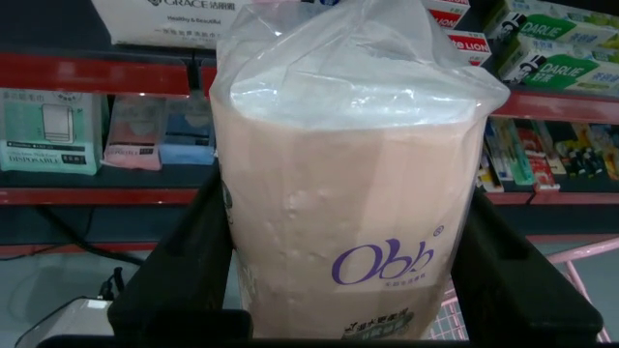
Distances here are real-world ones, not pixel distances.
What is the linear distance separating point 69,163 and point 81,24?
17.67 inches

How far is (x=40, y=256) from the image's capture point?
1.020 metres

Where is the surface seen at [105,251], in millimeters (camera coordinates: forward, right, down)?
(1043, -640, 245)

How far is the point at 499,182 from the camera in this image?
2.931ft

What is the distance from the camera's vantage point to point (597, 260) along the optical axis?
147.0 centimetres

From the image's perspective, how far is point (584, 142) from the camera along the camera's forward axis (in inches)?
39.62

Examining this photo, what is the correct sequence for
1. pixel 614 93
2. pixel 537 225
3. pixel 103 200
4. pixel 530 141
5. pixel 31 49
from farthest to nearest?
1. pixel 537 225
2. pixel 530 141
3. pixel 103 200
4. pixel 614 93
5. pixel 31 49

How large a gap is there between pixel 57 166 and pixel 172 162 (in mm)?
231

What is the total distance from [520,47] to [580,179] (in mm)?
784

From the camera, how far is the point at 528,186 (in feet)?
2.967

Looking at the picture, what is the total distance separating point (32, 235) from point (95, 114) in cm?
55.0

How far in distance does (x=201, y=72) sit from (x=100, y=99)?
1.521ft

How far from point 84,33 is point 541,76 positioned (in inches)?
22.78

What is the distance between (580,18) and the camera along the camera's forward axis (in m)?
0.472

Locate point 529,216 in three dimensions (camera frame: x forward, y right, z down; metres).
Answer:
(1.230, 0.880, 0.154)

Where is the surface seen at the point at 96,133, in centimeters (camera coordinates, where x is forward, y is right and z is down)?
(70.2, -45.2, -9.3)

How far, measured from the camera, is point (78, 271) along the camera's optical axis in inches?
40.36

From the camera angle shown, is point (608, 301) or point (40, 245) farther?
point (608, 301)

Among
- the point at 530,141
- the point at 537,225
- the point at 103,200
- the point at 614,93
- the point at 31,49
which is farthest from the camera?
the point at 537,225

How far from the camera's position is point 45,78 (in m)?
0.356

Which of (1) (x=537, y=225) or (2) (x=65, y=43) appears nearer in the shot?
(2) (x=65, y=43)

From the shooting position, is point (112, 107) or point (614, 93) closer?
point (614, 93)

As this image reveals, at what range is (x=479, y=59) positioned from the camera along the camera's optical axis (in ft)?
1.330
